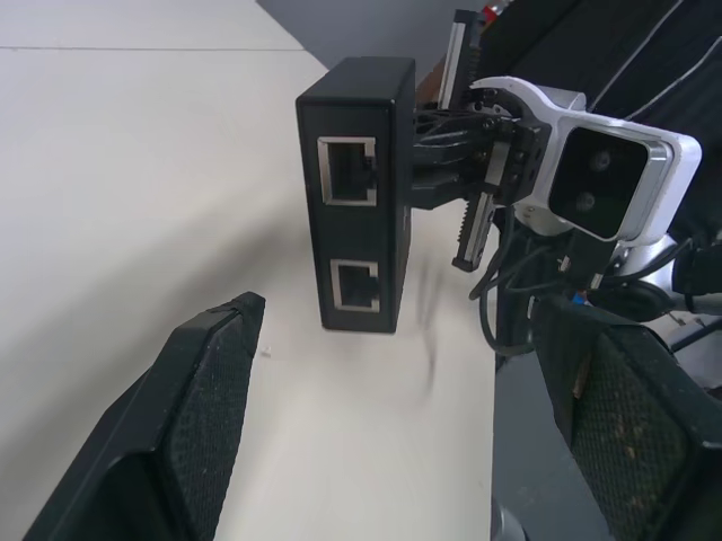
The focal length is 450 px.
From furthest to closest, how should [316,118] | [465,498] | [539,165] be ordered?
[465,498], [539,165], [316,118]

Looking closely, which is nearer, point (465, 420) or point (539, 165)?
point (539, 165)

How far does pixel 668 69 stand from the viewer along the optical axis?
652 mm

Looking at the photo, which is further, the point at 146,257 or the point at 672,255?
the point at 672,255

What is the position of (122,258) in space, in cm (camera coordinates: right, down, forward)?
(-11.6, -0.7, 21.5)

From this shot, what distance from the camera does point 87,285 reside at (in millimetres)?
195

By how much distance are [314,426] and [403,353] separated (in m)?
0.112

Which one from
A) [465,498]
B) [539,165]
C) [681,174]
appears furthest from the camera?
[465,498]

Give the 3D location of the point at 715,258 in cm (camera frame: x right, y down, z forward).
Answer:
(25.8, -1.1, 31.9)

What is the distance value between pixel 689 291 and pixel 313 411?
0.945 feet

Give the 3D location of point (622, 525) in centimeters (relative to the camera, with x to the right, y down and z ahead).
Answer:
(4.0, 3.9, 6.7)

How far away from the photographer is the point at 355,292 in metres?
0.120

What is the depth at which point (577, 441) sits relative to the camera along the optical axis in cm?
7.9

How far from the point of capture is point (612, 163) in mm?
167

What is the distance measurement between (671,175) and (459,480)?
212 millimetres

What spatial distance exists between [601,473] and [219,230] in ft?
0.805

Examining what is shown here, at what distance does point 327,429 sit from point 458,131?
0.161m

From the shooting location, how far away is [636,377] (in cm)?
6.5

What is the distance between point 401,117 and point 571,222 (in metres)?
0.118

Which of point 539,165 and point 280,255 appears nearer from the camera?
point 539,165

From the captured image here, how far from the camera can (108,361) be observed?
0.591 ft

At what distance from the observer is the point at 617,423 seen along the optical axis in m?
0.069

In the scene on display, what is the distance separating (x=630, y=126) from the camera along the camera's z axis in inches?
6.72
